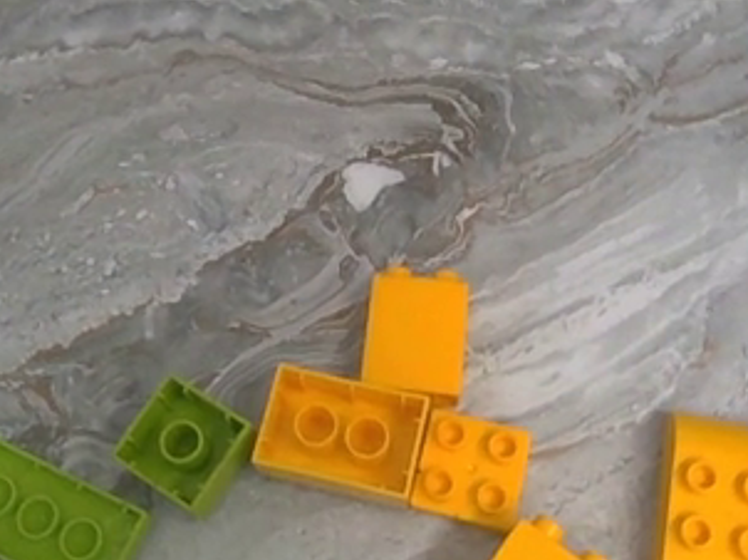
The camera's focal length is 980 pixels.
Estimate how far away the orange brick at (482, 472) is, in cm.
29.2
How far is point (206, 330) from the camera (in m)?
0.33
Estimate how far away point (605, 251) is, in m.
0.33
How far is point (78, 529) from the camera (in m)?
0.30
